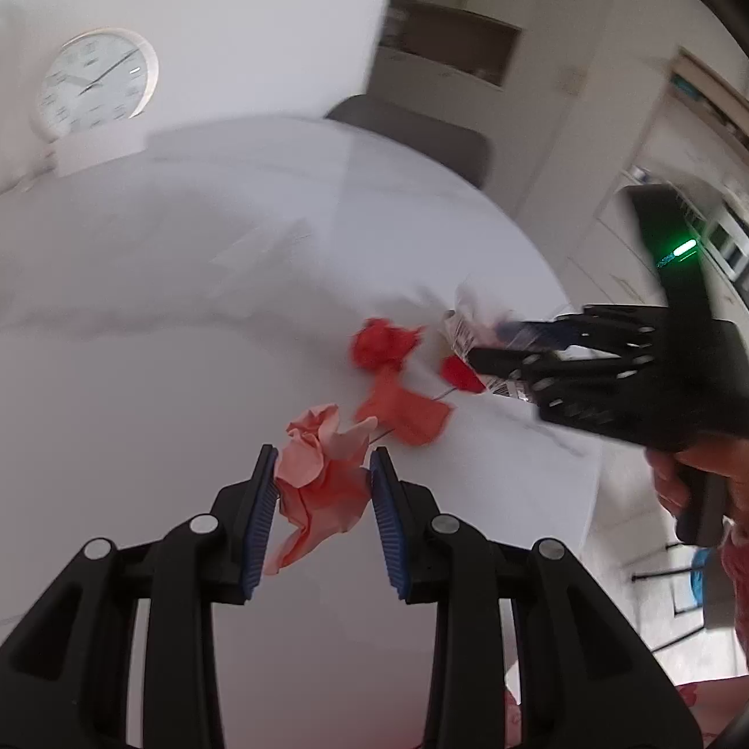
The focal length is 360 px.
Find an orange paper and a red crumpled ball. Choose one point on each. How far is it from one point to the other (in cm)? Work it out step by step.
Orange paper: at (404, 412), depth ≈ 28.7 cm
Red crumpled ball: at (381, 346), depth ≈ 30.3 cm
Gap in the image plane ≈ 5.8 cm
Depth gap = 30.3 − 28.7 = 1.6 cm
Straight-line distance = √(gap in the image plane² + depth gap²) = √(5.8² + 1.6²) = 6.0 cm
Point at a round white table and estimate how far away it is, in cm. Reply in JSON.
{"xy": [99, 358], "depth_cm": 29.0}
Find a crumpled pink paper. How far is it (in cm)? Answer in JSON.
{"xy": [324, 479], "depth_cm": 10.1}
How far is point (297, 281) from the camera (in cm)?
38.5
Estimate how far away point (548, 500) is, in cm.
28.3
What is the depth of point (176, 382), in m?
0.291
